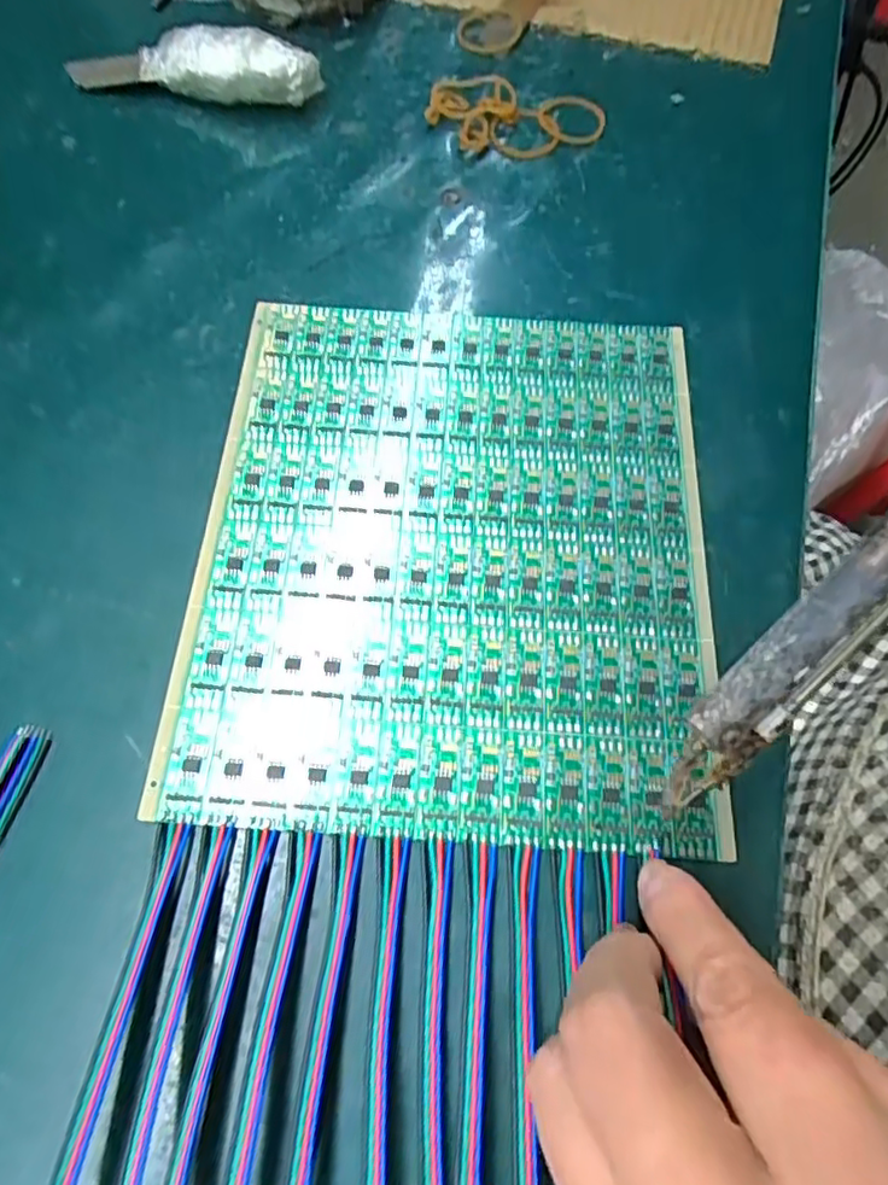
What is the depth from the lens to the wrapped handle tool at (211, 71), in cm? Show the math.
Edge pixels: (64, 66), (323, 77)
Real size parallel to the image plane ≈ 11.7 cm
Size in the image = √((323 - 64)² + (77 - 66)²) = 259 px
Focal length ≈ 700 px
Distance = focal length × real size / size in the image = 700 × 11.7 / 259 = 31.6 cm
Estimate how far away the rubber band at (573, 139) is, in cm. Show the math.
Edge pixels: (538, 121), (606, 121)
Real size parallel to the image plane ≈ 3.2 cm
Size in the image = 606 - 538 = 68 px
Distance = focal length × real size / size in the image = 700 × 3.2 / 68 = 32.9 cm
